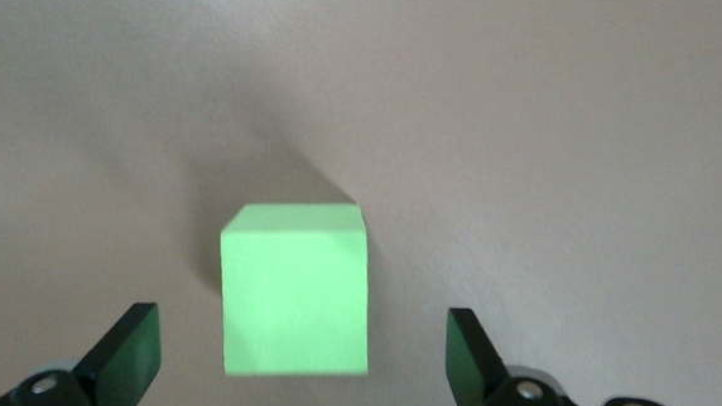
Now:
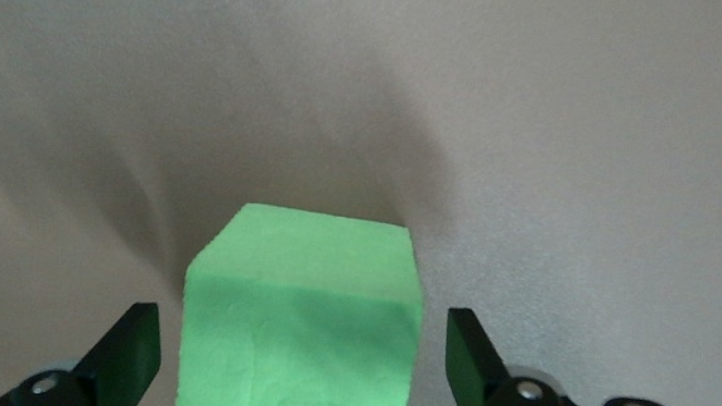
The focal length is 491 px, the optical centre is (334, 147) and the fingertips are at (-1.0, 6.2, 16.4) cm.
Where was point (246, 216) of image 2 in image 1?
[248, 211]
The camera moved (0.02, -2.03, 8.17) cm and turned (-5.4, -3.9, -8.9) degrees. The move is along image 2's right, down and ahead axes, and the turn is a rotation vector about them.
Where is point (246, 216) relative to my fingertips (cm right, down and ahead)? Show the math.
Same point in image 1: (248, 211)
Lens distortion: small
Without the rotation = (248, 211) rotated by (5.4, 3.9, 8.9) degrees = (277, 153)
Disparity in y = 153 − 216 = -63 px
Pixels from centre = 153 − 147 = 6 px
Depth = (focal length × move down − pixels from centre × move ahead) ÷ disparity = (491 × (-2.03) − 6 × 8.17) ÷ (-63) = (-996.73 − 49.02) ÷ (-63) = -1045.75 ÷ (-63) = 16.6 cm
Right of the camera = (x − centre x) × depth ÷ focal length = (246 − 334) × 16.6 ÷ 491 = -3.0 cm
Down from the camera = (y − centre y) × depth ÷ focal length = (216 − 147) × 16.6 ÷ 491 = 2.3 cm
Offset = (right, down, depth) − fingertips = (-3.0, 2.3, 16.6) − (-1.0, 6.2, 16.4) = (-2.0, -3.9, 0.2) cm
Would the fingertips close on that exact spot? no
